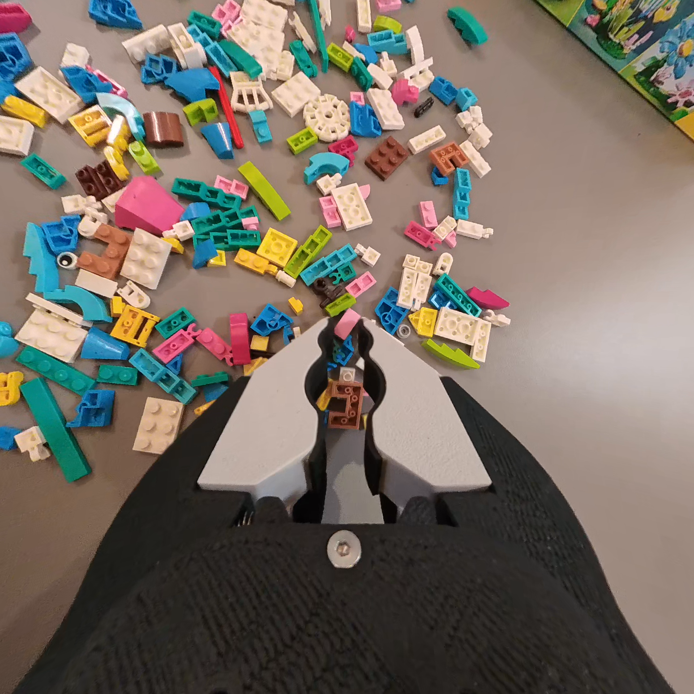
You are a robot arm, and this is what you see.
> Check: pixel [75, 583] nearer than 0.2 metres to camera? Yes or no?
yes
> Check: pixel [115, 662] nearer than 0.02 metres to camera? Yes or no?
no
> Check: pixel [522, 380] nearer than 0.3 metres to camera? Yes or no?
yes
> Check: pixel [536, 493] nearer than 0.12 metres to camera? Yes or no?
yes
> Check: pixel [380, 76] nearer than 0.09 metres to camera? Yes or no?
no
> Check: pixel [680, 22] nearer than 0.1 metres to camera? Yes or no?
no
